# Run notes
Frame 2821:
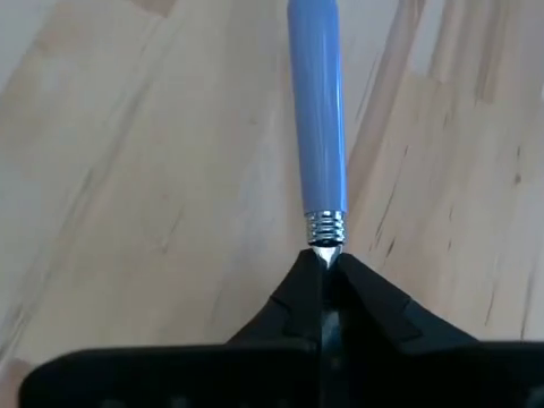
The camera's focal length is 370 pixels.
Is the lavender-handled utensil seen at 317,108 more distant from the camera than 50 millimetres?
Yes
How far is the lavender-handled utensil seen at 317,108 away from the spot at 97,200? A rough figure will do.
79 millimetres
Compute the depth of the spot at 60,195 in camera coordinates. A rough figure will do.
126 millimetres
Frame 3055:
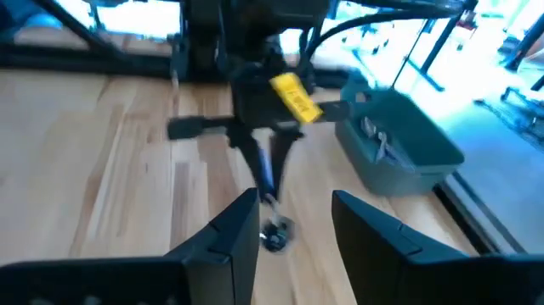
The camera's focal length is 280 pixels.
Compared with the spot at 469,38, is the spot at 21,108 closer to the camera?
Yes
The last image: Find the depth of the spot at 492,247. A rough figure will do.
375 millimetres
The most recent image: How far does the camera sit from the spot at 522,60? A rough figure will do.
3727 millimetres
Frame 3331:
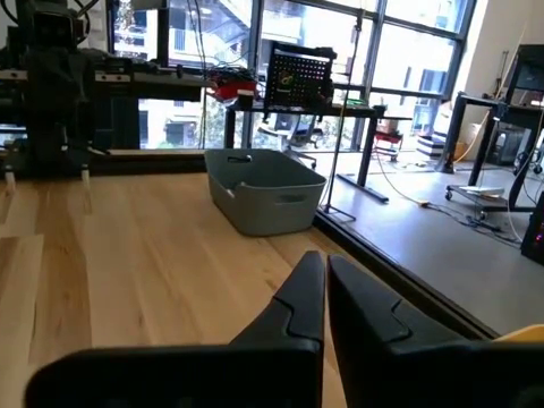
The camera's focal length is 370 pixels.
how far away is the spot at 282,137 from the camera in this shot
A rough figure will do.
3911 millimetres
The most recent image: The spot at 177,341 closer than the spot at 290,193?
Yes
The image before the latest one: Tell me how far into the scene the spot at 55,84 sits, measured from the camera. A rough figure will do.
468 millimetres
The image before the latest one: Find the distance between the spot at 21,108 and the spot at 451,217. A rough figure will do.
678 millimetres
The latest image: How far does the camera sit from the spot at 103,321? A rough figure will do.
343 millimetres
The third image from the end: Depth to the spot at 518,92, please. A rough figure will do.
147 millimetres
